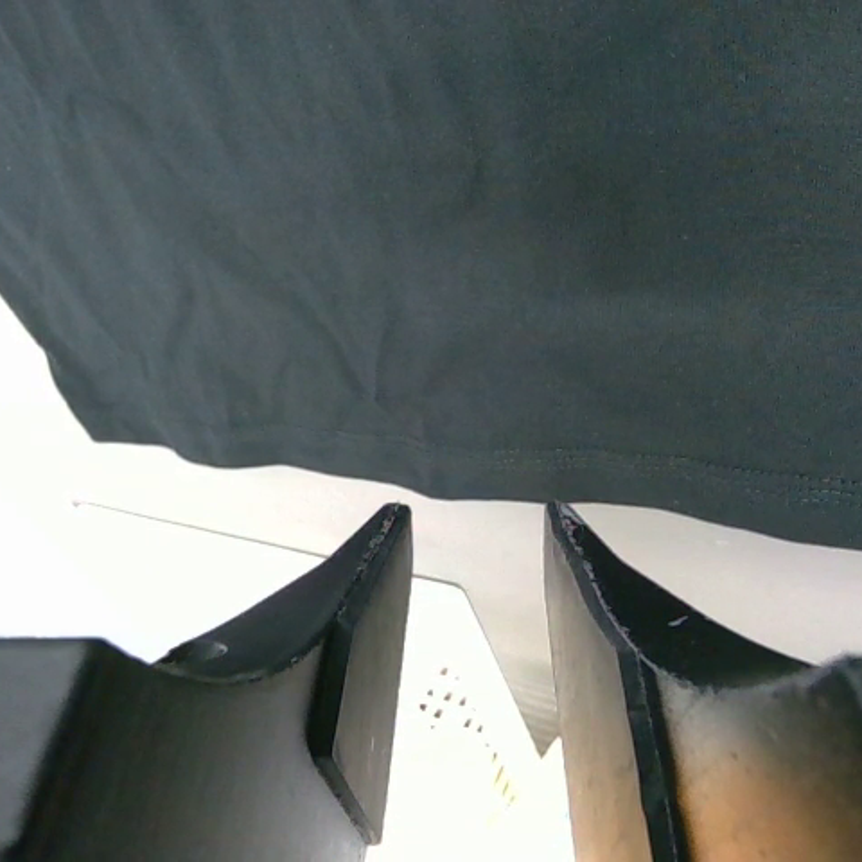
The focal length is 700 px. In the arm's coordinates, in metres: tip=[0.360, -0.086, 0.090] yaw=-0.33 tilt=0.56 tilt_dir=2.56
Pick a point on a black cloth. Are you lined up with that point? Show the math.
Black cloth: pixel (679, 255)
Going straight down, the gripper lands at: (607, 356)
Error right in the image ~ 0.014 m
Error up in the image ~ 0.033 m
Image right, in the arm's axes = (cos(yaw), sin(yaw)) = (cos(-0.33), sin(-0.33)) = (0.946, -0.324)
Image up, in the arm's axes = (-sin(yaw), cos(yaw)) = (0.324, 0.946)
Move = error right * image right + error up * image up = 0.014 * (0.946, -0.324) + 0.033 * (0.324, 0.946) = (0.024, 0.027) m
Goal = tip + move = (0.360, -0.086) + (0.024, 0.027) = (0.384, -0.059) m
Distance to move = sqrt(0.024**2 + 0.027**2) = 0.036 m
Lined up (within 0.02 m)? 0.036 >= 0.02, so no
